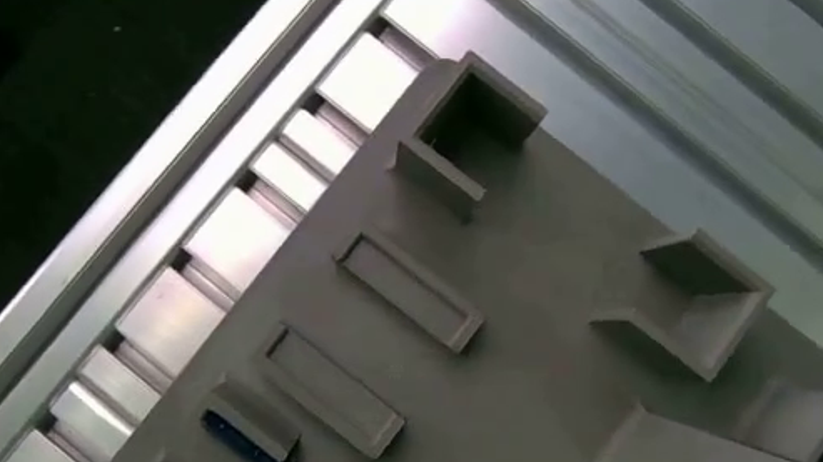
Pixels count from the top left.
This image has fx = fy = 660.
| width (the grey holder block @ (368, 256)) | 2 cm |
| the grey holder block @ (368, 256) z-depth | 24 cm |
| real length of the grey holder block @ (368, 256) | 6 cm |
